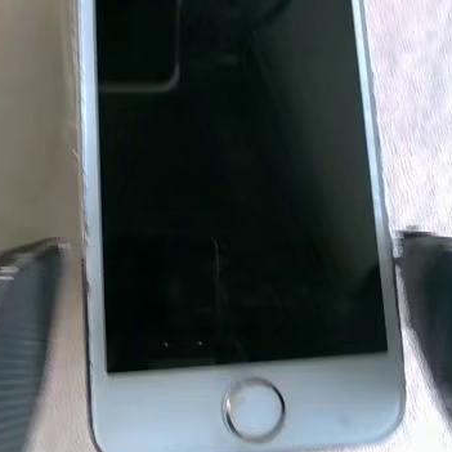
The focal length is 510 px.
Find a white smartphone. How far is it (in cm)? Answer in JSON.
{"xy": [245, 331], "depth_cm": 8.8}
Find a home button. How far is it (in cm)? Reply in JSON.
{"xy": [254, 403], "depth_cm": 8.7}
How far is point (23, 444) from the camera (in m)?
0.08
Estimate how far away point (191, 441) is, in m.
0.09
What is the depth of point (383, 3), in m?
0.11
